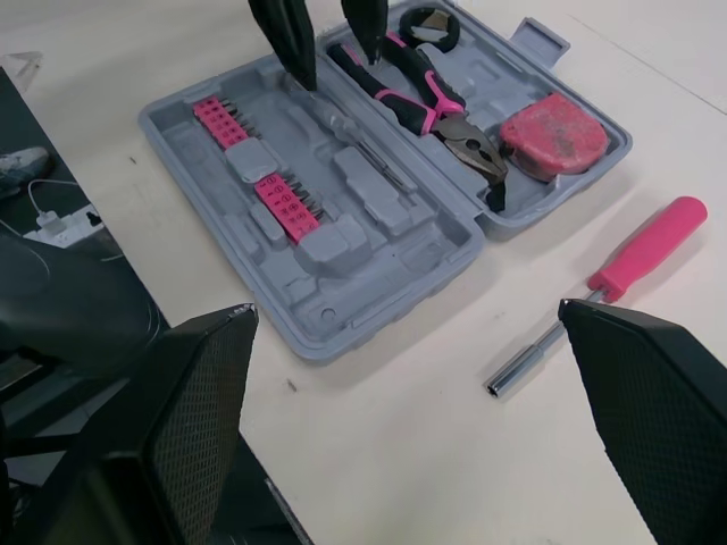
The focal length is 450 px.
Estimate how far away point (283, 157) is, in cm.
27.7
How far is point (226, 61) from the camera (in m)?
0.334
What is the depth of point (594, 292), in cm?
24.7
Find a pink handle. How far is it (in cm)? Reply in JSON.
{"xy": [685, 215], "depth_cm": 25.5}
